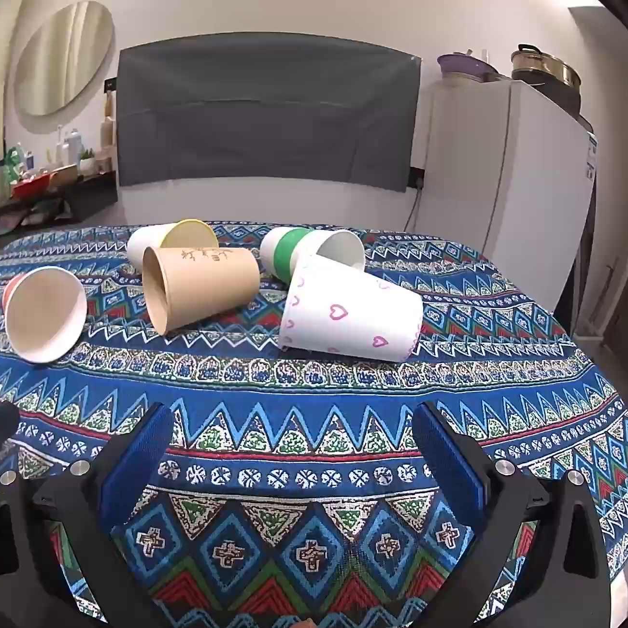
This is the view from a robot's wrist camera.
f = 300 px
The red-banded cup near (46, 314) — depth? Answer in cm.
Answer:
18.1 cm
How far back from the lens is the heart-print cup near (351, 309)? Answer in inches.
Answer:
7.2 in
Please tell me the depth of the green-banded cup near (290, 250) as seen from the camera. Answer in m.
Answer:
0.264 m
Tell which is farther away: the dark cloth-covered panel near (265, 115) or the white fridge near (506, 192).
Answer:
the dark cloth-covered panel
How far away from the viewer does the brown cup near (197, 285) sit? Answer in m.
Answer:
0.208 m
